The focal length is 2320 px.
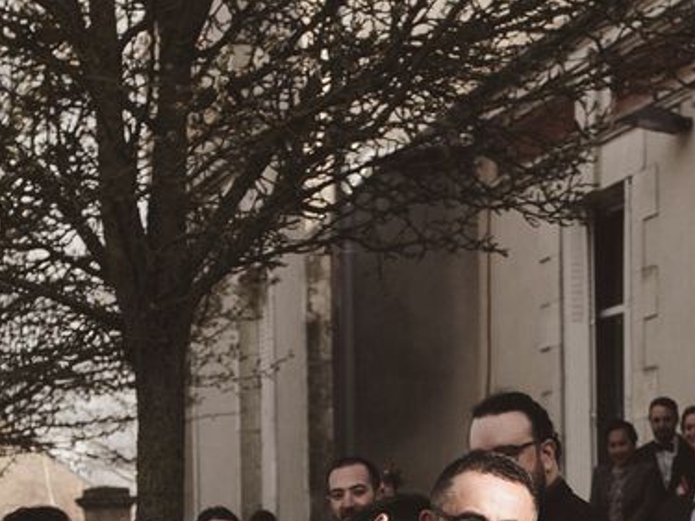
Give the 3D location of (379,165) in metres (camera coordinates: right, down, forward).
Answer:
(0.17, -0.52, 12.83)

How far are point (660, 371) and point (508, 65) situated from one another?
694cm

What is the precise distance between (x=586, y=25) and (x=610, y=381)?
30.5 ft

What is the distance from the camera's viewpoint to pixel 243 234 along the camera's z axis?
39.2 ft

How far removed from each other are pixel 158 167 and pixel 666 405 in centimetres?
534

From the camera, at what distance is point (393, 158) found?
41.7 feet

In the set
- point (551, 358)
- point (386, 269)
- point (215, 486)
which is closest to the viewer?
point (551, 358)

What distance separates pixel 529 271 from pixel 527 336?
0.67 meters

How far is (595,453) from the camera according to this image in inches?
795

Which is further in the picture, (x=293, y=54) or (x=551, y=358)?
(x=551, y=358)

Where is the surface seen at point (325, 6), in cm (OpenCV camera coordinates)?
(-11, -128, 1168)

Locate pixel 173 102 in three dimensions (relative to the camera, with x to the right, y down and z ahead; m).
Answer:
(-0.88, -0.79, 11.65)

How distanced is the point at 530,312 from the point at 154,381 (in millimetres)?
10028

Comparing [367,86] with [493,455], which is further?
[367,86]

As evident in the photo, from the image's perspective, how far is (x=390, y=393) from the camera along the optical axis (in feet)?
83.5

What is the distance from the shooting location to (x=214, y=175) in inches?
462

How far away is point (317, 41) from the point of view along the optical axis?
38.6 feet

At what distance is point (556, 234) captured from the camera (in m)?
20.9

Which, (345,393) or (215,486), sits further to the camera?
(215,486)

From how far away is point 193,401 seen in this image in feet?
71.5

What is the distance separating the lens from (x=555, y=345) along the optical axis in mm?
21001

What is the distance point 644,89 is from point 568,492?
4.99 m

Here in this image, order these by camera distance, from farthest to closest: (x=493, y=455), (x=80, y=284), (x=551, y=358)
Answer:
(x=551, y=358)
(x=80, y=284)
(x=493, y=455)
